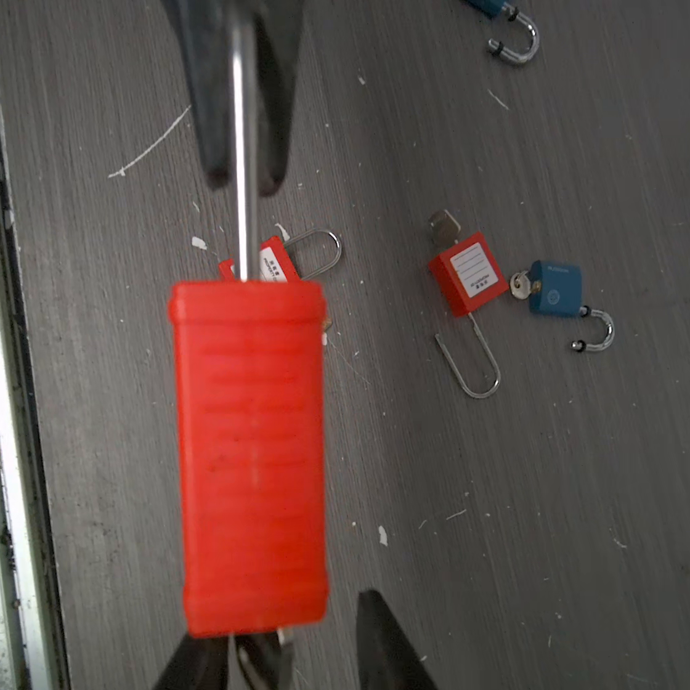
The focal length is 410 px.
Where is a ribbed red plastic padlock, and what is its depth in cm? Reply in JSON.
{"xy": [247, 327], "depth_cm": 5.3}
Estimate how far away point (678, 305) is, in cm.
35.1
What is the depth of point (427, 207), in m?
0.322
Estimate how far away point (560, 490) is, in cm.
31.5
